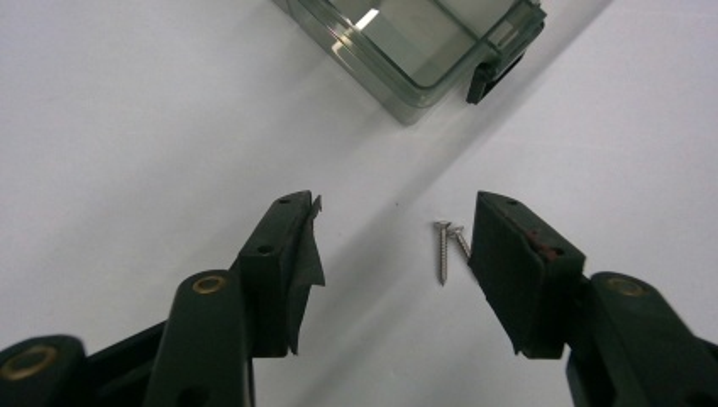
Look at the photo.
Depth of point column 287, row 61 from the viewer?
5.8 in
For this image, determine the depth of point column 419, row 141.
5.7 in
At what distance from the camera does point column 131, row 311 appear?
5.4 in
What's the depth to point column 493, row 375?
5.3 in
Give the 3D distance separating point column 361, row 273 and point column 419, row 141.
2.2 in
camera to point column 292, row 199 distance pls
3.9 in
